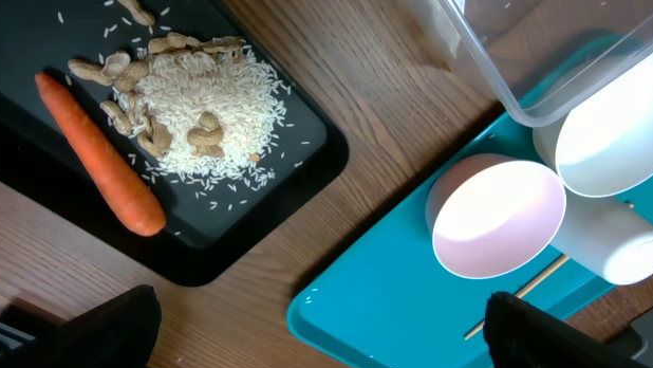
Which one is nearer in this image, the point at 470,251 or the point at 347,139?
the point at 347,139

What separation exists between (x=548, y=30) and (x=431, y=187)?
0.157 m

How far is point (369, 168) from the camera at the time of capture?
306 mm

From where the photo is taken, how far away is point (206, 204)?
0.297 m

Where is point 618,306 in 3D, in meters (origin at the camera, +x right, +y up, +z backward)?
(0.398, -0.166, -0.465)

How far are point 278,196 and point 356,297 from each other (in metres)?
0.159

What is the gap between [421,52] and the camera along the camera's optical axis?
0.869 ft

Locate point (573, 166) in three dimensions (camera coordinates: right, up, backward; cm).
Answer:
(23.1, 1.6, -32.0)

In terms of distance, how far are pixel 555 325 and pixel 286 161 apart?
23.7 centimetres

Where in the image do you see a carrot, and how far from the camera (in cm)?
(98, 151), 24.4 cm

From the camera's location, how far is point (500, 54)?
10.84 inches

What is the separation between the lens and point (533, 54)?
0.916ft

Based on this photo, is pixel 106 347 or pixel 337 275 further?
pixel 337 275

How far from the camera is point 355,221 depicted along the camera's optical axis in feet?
1.088

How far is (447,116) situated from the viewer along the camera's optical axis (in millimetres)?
294

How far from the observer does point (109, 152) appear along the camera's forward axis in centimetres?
24.9

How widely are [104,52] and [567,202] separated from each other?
16.00 inches

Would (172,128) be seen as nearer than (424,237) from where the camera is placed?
Yes
